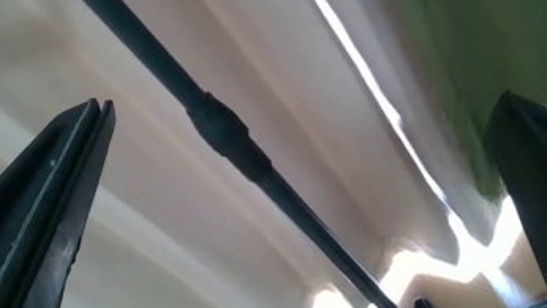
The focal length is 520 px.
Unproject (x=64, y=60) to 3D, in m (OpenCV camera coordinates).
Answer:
(-0.255, -0.114, 0.615)

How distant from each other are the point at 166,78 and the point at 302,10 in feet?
0.97

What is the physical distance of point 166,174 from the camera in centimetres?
77.3

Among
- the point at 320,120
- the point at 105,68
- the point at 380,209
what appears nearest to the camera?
the point at 105,68

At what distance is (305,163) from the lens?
2.759ft

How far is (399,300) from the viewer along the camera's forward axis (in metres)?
1.10

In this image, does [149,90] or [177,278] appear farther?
[177,278]

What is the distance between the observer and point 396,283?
3.667 ft

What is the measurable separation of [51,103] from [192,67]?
0.583 ft

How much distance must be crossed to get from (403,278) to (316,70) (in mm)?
609

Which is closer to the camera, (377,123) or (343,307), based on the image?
(377,123)

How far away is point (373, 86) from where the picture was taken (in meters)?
0.71

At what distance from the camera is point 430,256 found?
107.9 cm

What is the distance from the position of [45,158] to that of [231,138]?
0.939ft

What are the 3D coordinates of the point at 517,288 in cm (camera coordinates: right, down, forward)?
(46.0, 25.3, 99.5)

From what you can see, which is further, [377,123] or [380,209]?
[380,209]

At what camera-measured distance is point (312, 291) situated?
1130mm

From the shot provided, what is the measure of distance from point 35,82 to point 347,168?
0.50 metres

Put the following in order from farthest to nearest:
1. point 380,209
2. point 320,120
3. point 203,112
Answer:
point 380,209
point 320,120
point 203,112

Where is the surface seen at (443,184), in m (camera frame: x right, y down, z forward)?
(0.290, 0.050, 0.900)

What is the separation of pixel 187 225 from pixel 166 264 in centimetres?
14.2

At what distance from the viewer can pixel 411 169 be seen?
2.793 feet

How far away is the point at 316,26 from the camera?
62.8 cm
